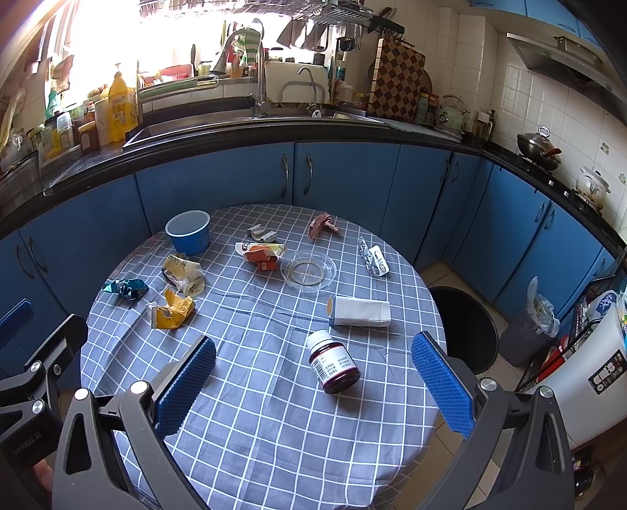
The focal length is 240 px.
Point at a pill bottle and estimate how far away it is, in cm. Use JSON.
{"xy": [336, 370], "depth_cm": 22.5}
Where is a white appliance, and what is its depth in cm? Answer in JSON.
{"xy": [286, 85], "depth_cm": 75.9}
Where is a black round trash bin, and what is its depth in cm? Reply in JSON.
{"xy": [471, 333], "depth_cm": 47.3}
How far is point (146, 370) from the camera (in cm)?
23.0
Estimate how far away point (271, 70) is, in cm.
69.2
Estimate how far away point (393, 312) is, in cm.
34.0
